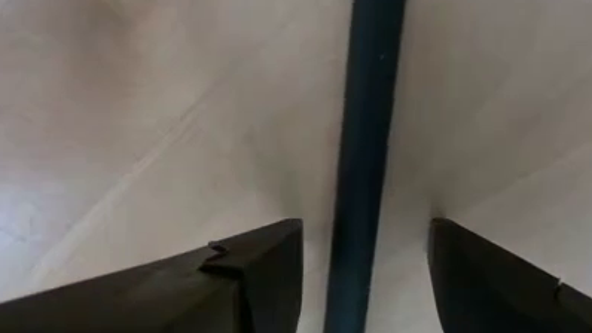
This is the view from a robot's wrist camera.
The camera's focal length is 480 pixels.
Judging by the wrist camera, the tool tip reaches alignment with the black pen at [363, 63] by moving up.
